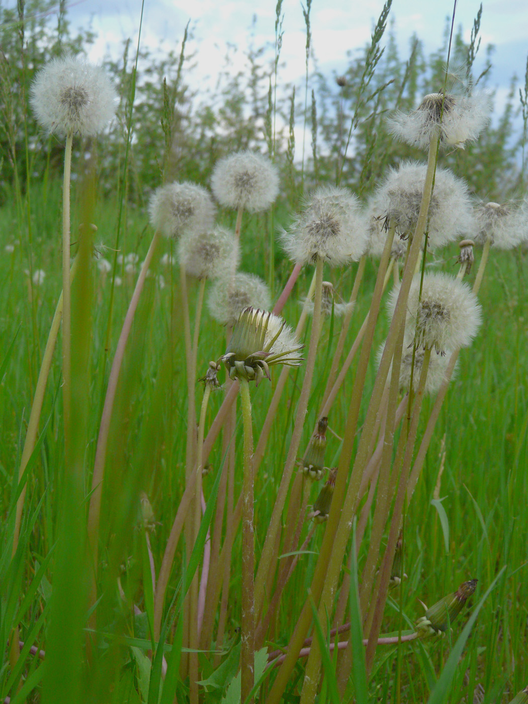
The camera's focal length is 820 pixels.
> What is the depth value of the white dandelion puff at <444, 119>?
33.7 centimetres.
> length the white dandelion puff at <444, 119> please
4.3 centimetres.
